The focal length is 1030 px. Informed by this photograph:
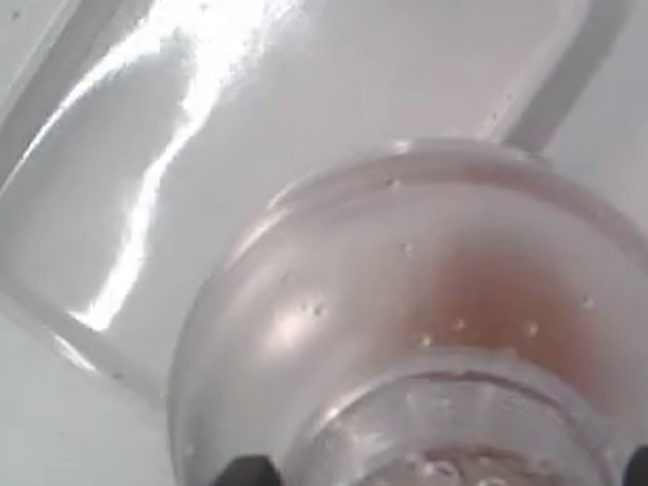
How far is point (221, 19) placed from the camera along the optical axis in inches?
16.35

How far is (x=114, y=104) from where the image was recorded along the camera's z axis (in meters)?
0.42

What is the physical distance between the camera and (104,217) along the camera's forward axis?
0.42m

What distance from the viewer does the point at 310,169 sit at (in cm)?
39.8

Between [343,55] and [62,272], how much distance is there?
0.458 feet

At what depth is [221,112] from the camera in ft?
1.35

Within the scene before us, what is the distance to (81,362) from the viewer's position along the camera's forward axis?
0.41m

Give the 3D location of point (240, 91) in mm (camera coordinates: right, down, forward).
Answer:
(-32, -58, 409)

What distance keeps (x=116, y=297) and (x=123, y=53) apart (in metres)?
0.10

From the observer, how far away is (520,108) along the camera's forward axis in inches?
14.97

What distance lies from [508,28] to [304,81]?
0.08 meters

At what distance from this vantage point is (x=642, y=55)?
1.223 feet

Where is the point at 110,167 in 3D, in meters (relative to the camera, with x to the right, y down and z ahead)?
(-0.083, -0.029, 0.421)

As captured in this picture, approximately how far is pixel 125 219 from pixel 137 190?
13 mm

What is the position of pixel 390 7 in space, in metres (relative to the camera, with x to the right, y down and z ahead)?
(0.025, -0.089, 0.397)

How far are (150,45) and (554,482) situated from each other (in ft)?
1.13

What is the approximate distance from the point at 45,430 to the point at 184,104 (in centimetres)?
13.8

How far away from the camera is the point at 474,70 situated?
15.19 inches
